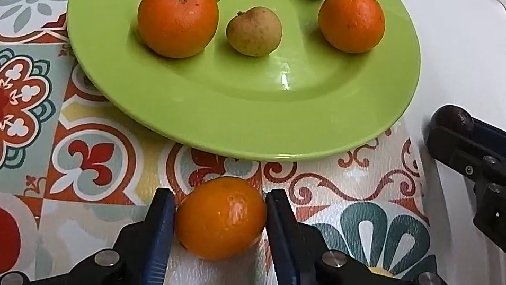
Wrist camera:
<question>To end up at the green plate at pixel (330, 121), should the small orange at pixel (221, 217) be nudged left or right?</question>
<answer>right</answer>
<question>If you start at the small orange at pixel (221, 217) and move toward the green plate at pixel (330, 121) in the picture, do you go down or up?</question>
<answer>up</answer>
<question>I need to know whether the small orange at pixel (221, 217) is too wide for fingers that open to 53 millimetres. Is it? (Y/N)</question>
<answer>N</answer>
